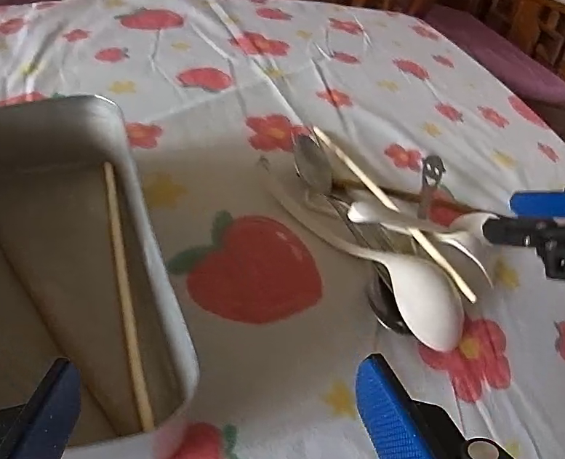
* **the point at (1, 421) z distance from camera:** 0.07 metres
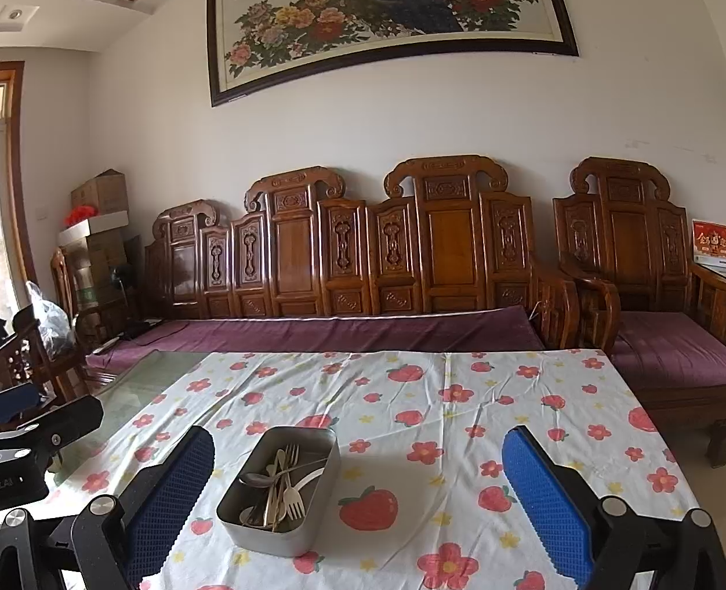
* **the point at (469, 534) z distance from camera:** 0.35 metres
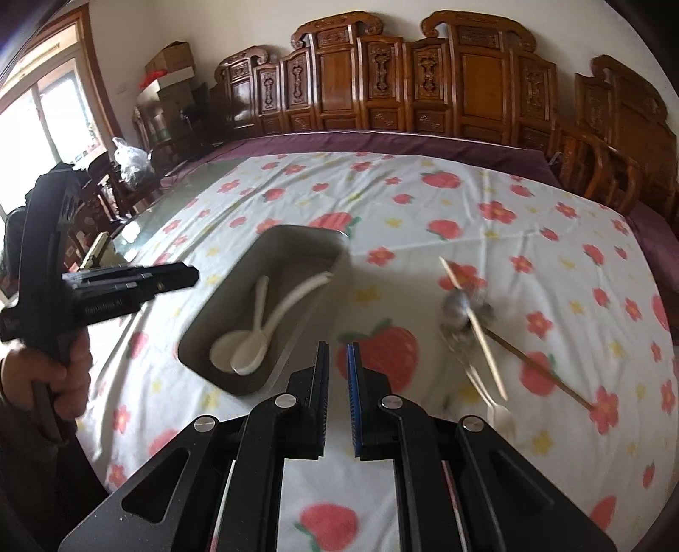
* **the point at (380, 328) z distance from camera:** 0.27 metres
